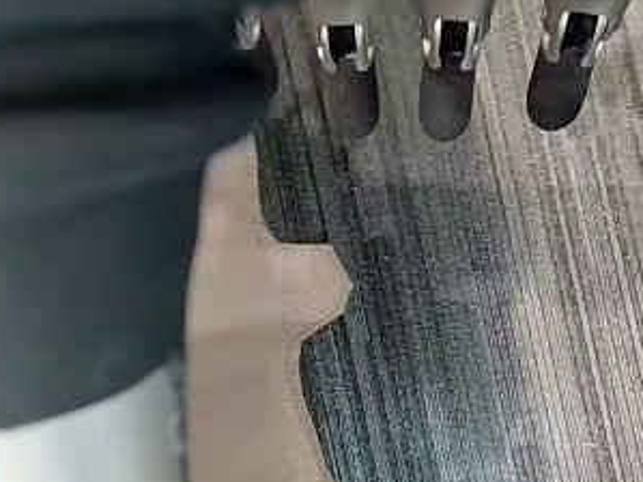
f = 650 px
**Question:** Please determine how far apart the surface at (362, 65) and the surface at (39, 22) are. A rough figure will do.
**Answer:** 12 cm

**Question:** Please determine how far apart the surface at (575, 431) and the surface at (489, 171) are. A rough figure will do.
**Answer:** 25 cm

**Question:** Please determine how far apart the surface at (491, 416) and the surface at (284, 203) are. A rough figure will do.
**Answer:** 29 cm

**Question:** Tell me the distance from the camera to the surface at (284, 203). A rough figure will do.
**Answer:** 65 cm

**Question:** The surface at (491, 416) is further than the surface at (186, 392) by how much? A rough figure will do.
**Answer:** 50 cm

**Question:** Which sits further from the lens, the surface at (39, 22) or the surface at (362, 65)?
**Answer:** the surface at (362, 65)

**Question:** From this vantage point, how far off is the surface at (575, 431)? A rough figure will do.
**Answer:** 56 cm

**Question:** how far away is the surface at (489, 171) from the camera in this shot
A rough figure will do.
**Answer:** 57 cm

